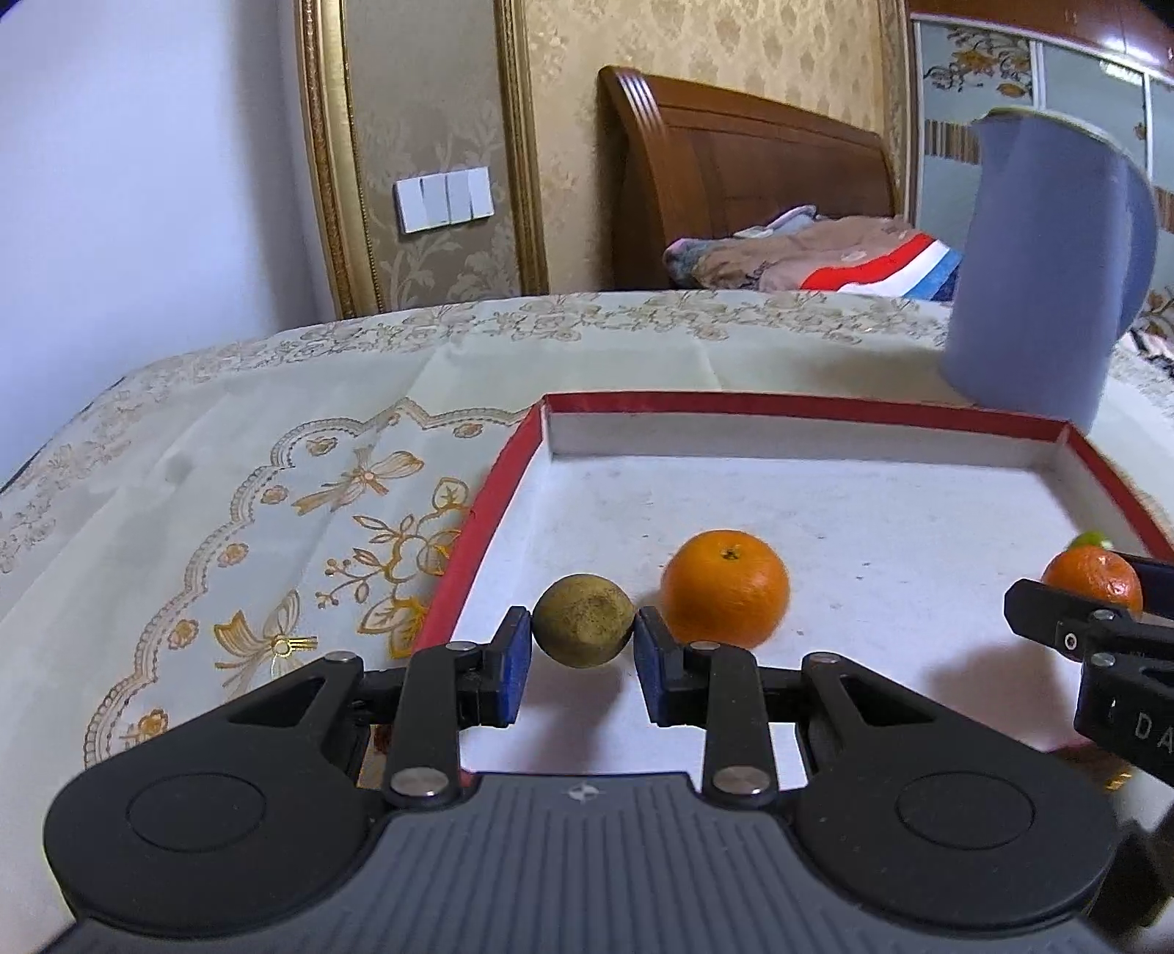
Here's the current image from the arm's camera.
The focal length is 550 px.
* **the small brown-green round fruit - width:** 26 millimetres
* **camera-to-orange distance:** 162 millimetres
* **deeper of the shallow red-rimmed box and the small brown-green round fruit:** the shallow red-rimmed box
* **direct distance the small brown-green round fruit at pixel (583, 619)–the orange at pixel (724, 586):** 50 millimetres
